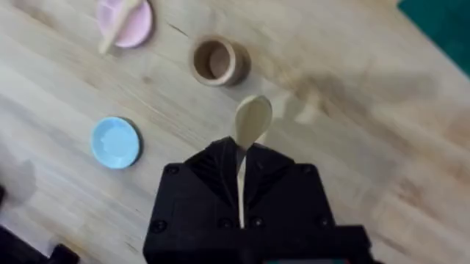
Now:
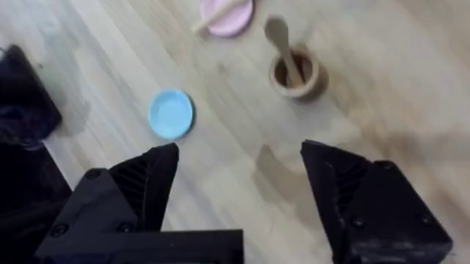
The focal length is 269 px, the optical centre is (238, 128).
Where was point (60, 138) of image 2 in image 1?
[12, 210]
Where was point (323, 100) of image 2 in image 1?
[252, 76]
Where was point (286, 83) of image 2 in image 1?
[212, 74]
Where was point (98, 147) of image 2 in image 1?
[57, 202]
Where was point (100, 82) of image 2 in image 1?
[29, 138]
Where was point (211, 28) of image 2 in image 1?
[119, 42]
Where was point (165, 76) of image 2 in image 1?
[94, 107]
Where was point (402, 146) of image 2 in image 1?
[334, 92]
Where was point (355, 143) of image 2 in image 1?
[294, 104]
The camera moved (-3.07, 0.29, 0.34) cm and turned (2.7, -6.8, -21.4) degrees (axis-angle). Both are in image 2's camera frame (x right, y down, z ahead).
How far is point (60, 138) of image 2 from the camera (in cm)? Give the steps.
Same point in image 1: (12, 210)
Lens distortion: small
Corrected for the turn = (12, 210) rotated by (-2.7, 6.8, 21.4) degrees = (45, 140)
Shift in x = 45 - 60 = -15 px
Pixels from centre = 45 - 238 = -193 px
Depth = (focal length × move right - pixels from centre × move ahead) / shift = (269 × (-3.07) - (-193) × 0.34) / (-15) = (-825.83 - (-65.62)) / (-15) = -760.21 / (-15) = 50.7 cm
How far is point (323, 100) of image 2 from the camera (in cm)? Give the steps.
Same point in image 1: (252, 76)
Lens distortion: small
Corrected for the turn = (252, 76) rotated by (-2.7, 6.8, 21.4) degrees = (299, 103)
Shift in x = 299 - 323 = -24 px
Pixels from centre = 299 - 238 = 61 px
Depth = (focal length × move right - pixels from centre × move ahead) / shift = (269 × (-3.07) - 61 × 0.34) / (-24) = (-825.83 - 20.74) / (-24) = -846.57 / (-24) = 35.3 cm
